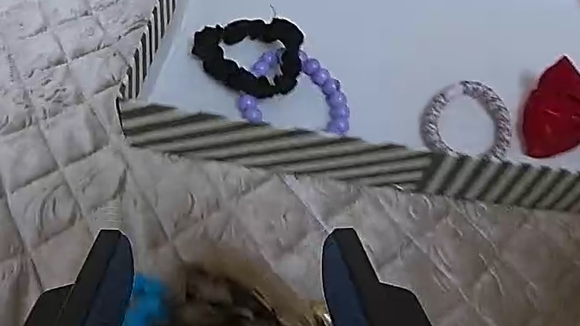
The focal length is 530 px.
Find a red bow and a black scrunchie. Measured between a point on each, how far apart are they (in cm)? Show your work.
Red bow: pixel (561, 117), depth ≈ 26.5 cm
Black scrunchie: pixel (212, 39), depth ≈ 30.2 cm
Offset across the image ≈ 20.8 cm
Depth offset = 30.2 - 26.5 = 3.7 cm
Distance = sqrt(offset across the image^2 + depth offset^2) = sqrt(20.8^2 + 3.7^2) = 21.1 cm
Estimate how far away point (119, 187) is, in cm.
25.4
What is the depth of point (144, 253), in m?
0.230
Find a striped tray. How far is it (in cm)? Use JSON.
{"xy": [150, 125], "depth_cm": 25.0}
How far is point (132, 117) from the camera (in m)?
0.247
